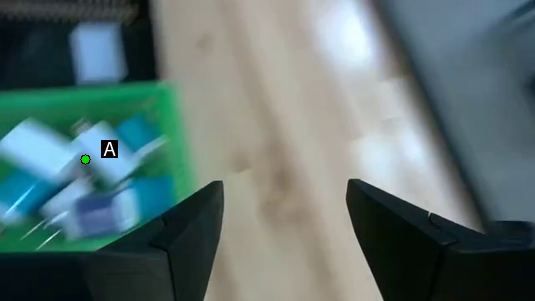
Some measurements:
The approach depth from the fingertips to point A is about 0.094 meters.
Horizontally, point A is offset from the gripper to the left.
